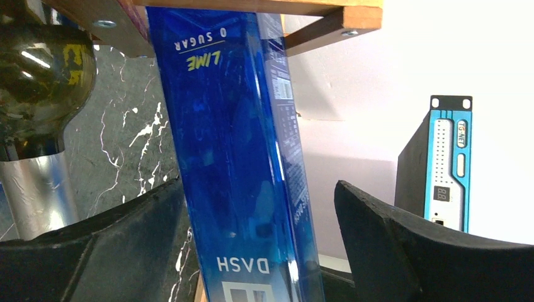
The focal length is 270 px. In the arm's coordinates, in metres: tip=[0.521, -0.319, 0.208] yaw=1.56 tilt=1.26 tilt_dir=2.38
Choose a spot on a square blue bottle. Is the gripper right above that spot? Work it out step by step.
Square blue bottle: at (219, 47)
Going straight down, the gripper lands at: (257, 186)
Error right in the image ≈ -0.023 m
Error up in the image ≈ 0.069 m
Image right, in the arm's axes = (cos(yaw), sin(yaw)) = (cos(1.56), sin(1.56)) = (0.011, 1.000)
Image up, in the arm's axes = (-sin(yaw), cos(yaw)) = (-1.000, 0.011)
Move = error right × image right + error up × image up = -0.023 × (0.011, 1.000) + 0.069 × (-1.000, 0.011) = (-0.069, -0.022) m
Goal = tip + move = (0.521, -0.319) + (-0.069, -0.022) = (0.452, -0.341) m
Length of the move = √((-0.069)² + (-0.022)²) = 0.072 m
Lined up (within 0.02 m)? 0.072 ≥ 0.02, so no
